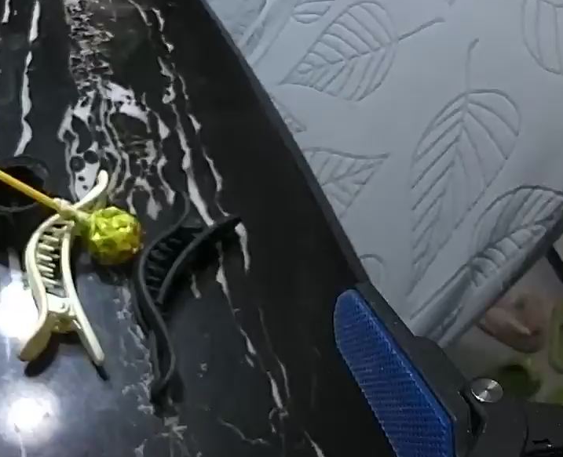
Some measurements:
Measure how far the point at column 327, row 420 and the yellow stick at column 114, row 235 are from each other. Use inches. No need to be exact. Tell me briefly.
About 5 inches apart.

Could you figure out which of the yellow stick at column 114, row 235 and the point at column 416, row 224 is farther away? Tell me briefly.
The point at column 416, row 224 is the farther one.

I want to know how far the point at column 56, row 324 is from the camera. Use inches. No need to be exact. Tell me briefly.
Its depth is about 8 inches.

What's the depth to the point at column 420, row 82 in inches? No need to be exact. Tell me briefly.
It's roughly 16 inches from the lens.

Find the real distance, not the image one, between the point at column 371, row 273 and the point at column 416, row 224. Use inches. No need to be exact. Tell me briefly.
Straight line: 2 inches.

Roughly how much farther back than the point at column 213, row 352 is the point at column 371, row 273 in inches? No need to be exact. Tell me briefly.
My estimate is 8 inches.

